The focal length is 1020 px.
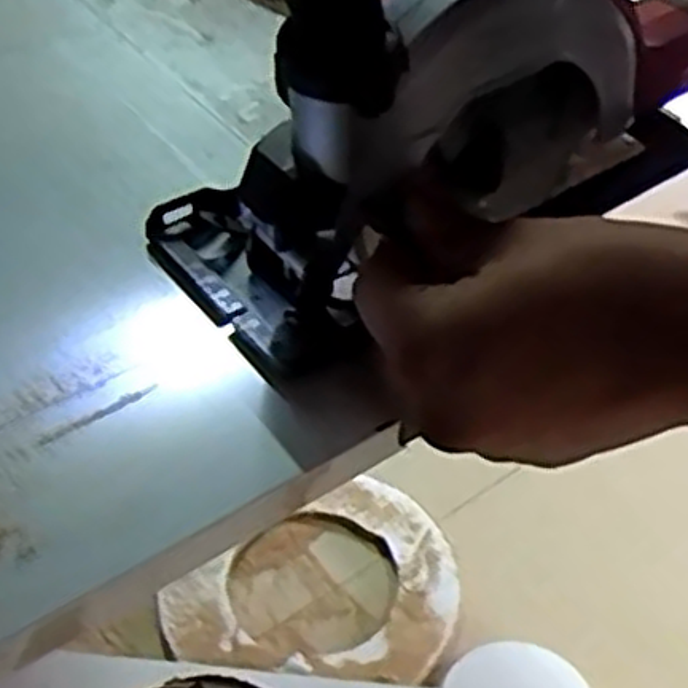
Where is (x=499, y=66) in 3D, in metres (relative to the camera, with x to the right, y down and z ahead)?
(0.055, -0.098, 0.363)

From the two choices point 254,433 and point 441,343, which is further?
point 254,433

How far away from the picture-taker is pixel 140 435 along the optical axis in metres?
0.34

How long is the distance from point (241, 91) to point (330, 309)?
0.16m

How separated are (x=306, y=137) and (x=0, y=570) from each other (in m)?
0.17

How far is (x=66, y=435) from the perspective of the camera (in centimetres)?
34.1

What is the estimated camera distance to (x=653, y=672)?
104.2 cm

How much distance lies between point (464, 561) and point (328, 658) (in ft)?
0.65

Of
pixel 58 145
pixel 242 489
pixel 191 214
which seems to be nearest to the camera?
pixel 242 489

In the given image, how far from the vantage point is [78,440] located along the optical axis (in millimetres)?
341

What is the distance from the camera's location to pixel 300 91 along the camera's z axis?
0.34m

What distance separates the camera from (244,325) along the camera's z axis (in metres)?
0.37

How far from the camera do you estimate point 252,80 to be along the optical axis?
1.624ft

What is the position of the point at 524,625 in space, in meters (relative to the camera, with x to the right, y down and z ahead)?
(0.201, 0.313, 1.116)

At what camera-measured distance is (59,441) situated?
1.111 feet

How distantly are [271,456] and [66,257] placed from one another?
127mm

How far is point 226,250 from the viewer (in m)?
0.41

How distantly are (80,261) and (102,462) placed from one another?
0.10 metres

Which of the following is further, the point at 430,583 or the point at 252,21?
the point at 430,583

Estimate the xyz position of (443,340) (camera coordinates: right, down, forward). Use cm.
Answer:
(2.9, -0.1, 29.7)

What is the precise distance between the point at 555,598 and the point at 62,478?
2.939ft

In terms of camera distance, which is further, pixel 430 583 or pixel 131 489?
pixel 430 583

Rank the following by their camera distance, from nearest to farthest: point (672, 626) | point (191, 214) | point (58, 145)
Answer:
point (191, 214), point (58, 145), point (672, 626)
